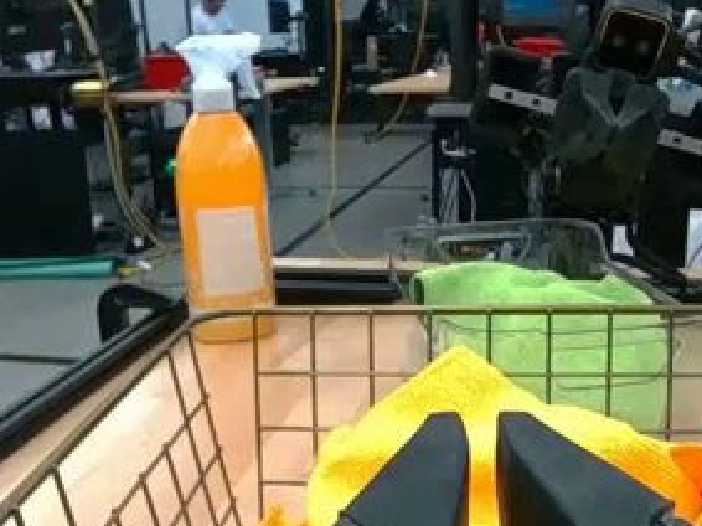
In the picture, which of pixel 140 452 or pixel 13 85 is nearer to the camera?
pixel 140 452

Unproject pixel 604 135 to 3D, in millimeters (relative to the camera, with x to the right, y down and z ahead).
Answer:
(166, -83, 524)

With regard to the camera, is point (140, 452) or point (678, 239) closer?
point (140, 452)

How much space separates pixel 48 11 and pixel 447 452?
503.9 cm

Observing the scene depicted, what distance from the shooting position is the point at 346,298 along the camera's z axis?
0.80 meters

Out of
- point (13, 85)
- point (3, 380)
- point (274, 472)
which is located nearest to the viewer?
point (274, 472)

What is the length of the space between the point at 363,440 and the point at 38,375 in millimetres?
2907

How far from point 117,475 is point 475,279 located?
0.26 metres

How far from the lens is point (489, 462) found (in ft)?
1.05

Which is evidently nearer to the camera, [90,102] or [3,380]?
[3,380]

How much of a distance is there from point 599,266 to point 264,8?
5529 mm

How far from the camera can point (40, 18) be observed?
460.9 cm

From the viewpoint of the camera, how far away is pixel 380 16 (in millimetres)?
5725

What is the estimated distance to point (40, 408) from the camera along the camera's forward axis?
56.5 centimetres

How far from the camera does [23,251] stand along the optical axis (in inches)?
177.49

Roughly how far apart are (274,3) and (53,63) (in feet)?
5.74

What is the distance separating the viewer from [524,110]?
1.918 ft

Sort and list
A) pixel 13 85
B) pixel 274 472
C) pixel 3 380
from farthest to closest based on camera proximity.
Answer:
pixel 13 85 → pixel 3 380 → pixel 274 472

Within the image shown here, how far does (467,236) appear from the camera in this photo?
70.2 centimetres

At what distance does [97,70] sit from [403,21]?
2.13 meters

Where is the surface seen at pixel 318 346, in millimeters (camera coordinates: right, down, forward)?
(-27, 73, 700)

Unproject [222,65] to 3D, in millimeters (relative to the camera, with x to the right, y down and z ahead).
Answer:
(-107, -165, 698)

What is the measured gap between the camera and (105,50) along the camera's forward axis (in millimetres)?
4869
